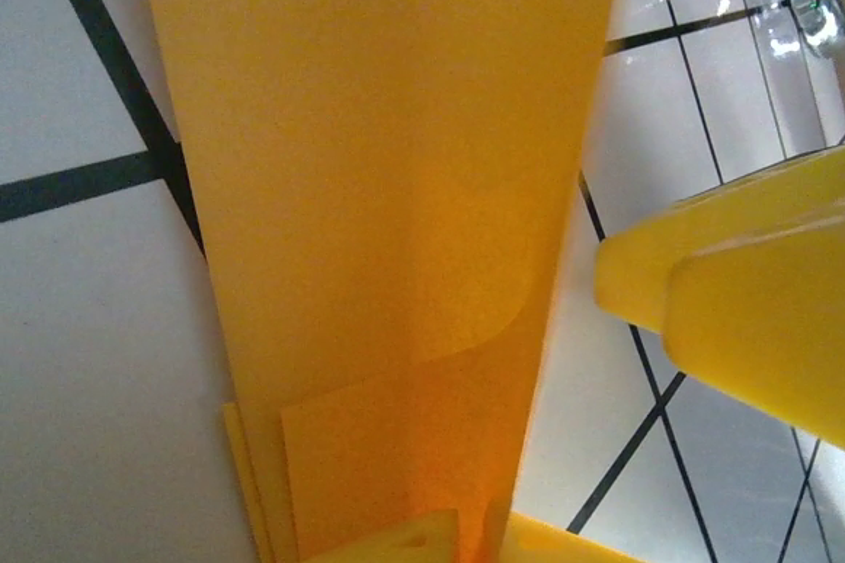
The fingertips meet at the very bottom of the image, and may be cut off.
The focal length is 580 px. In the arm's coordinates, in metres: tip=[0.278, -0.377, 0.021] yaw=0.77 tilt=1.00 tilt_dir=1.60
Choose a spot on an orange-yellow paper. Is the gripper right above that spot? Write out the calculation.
Orange-yellow paper: at (383, 128)
Spot straight below the gripper: (424, 530)
Gap right in the image: about -0.013 m
Gap up in the image: about 0.071 m
Image right, in the arm's axes = (cos(yaw), sin(yaw)) = (cos(0.77), sin(0.77)) = (0.718, 0.696)
Image up, in the arm's axes = (-sin(yaw), cos(yaw)) = (-0.696, 0.718)
Move = gap right * image right + gap up * image up = -0.013 * (0.718, 0.696) + 0.071 * (-0.696, 0.718) = (-0.059, 0.042) m
Target = tip + move = (0.278, -0.377) + (-0.059, 0.042) = (0.219, -0.335) m
Length of the move = sqrt((-0.059)^2 + 0.042^2) = 0.072 m
Lined up (within 0.02 m)? 0.072 >= 0.02, so no
